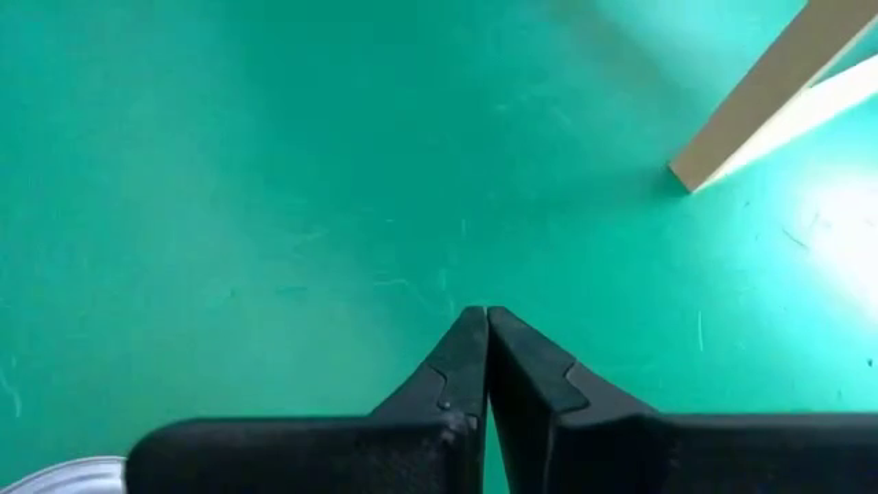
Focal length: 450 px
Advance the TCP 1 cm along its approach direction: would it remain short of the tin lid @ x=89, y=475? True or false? True.
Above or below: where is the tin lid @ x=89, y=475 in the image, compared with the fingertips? Below.
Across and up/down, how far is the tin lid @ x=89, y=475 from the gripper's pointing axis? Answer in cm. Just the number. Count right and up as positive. -14.0, -7.7
